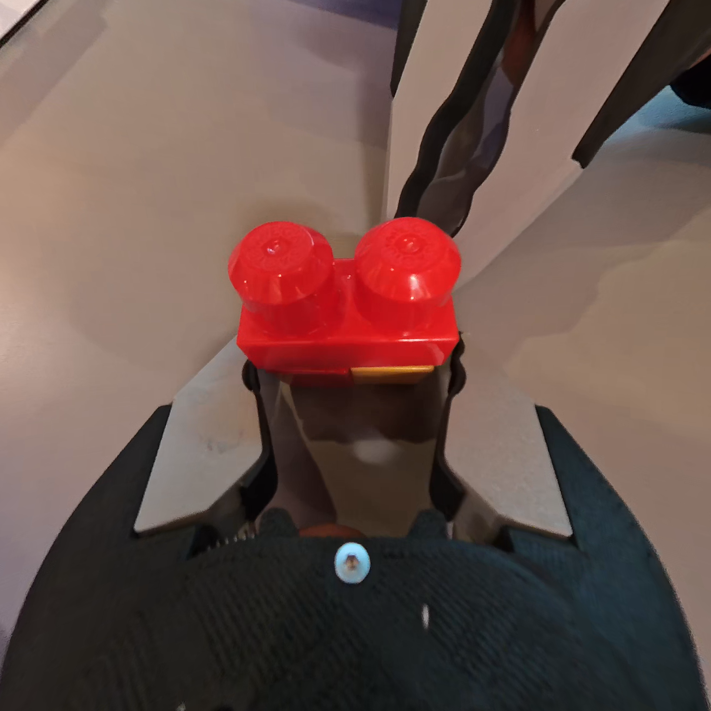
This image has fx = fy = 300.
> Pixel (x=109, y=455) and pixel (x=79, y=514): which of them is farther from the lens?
pixel (x=109, y=455)
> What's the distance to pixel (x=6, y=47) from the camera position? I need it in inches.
8.1
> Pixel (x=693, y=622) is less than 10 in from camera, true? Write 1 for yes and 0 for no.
1
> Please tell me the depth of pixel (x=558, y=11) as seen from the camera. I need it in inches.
3.2
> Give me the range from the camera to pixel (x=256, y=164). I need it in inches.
7.0
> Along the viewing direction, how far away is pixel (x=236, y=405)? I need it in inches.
3.4
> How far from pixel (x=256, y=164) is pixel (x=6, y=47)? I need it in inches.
8.1
